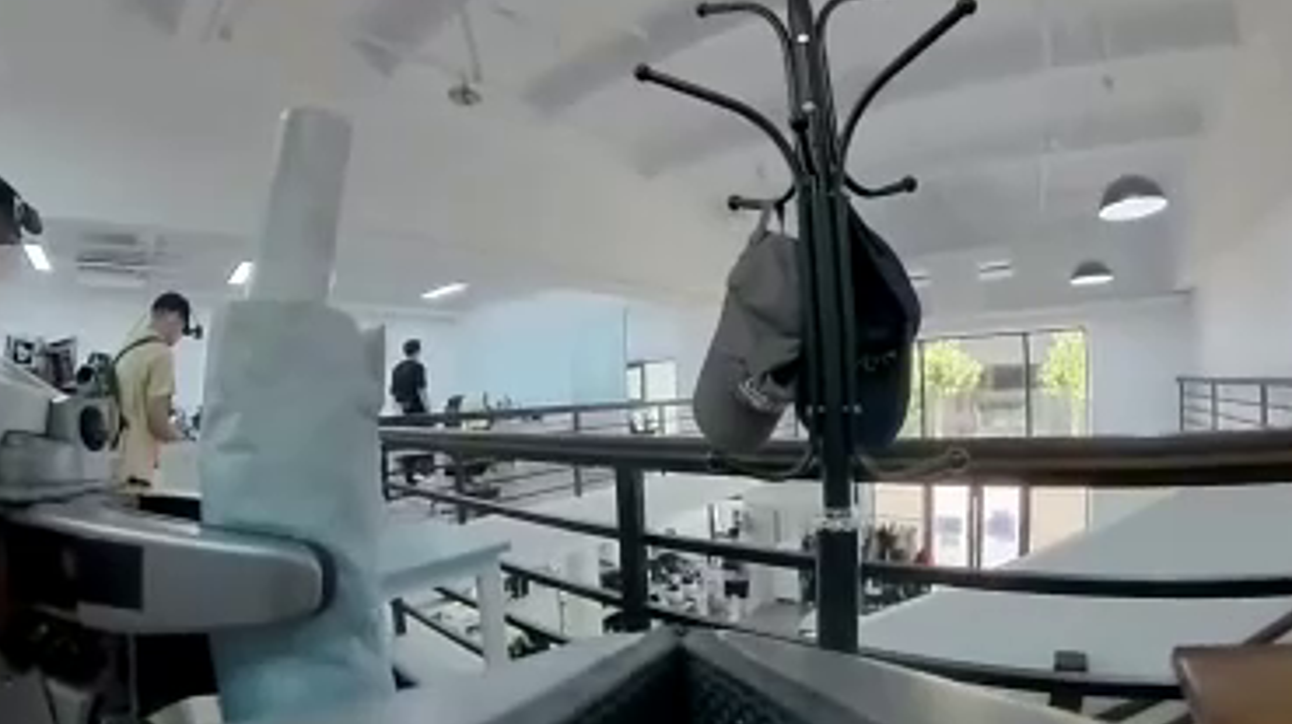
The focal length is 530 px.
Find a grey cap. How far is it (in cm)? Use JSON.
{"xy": [747, 382], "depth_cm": 60.6}
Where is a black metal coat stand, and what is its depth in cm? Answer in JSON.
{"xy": [817, 148], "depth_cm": 56.4}
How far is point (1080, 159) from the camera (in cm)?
429.0
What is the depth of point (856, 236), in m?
0.575
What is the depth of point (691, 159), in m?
5.622
